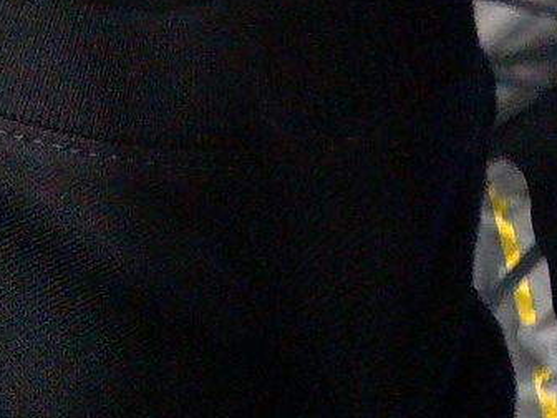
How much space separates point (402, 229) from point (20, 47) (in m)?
0.052

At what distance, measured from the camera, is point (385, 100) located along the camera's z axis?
0.067m

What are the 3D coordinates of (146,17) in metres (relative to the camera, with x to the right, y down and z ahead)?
(-0.016, -0.023, 0.083)

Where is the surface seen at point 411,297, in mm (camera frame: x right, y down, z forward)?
(13, 9, 66)

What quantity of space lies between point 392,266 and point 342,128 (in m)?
0.015

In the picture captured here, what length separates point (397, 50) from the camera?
0.066 metres

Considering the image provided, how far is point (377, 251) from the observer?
6.6 centimetres

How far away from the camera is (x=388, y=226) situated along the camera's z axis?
6.6 cm

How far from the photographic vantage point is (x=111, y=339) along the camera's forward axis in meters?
0.087

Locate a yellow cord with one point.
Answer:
[547, 395]

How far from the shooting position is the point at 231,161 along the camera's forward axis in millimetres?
82

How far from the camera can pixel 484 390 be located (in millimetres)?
67

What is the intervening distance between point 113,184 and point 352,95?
0.033 meters

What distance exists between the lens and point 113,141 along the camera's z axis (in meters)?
0.083
